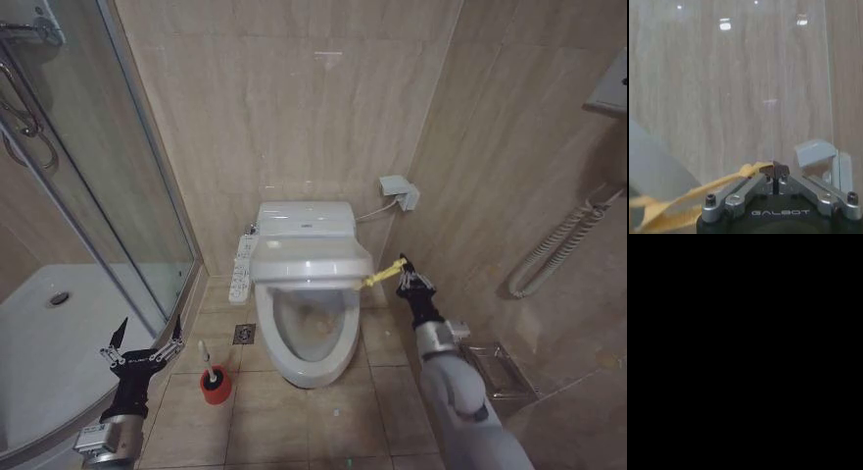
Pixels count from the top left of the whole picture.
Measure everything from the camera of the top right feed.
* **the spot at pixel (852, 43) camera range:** 52 cm
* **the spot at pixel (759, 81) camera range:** 71 cm
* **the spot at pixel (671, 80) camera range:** 75 cm
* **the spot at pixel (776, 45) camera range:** 71 cm
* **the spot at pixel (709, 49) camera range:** 75 cm
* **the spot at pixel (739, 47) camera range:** 73 cm
